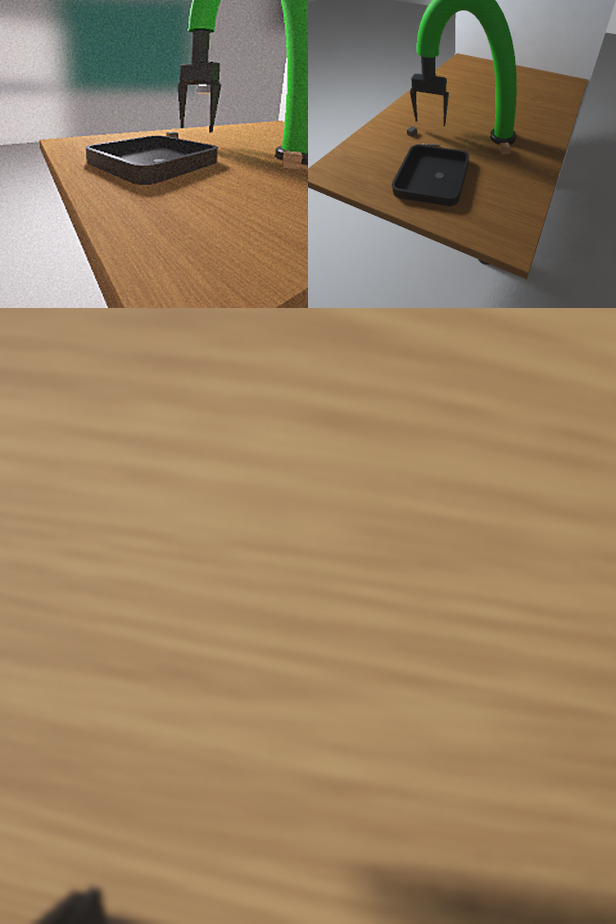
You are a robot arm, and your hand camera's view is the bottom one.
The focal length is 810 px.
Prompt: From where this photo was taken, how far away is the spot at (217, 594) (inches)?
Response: 5

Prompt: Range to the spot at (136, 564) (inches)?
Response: 5

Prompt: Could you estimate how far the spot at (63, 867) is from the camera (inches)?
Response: 6

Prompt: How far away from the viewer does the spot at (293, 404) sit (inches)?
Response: 5

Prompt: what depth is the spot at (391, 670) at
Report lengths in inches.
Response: 5

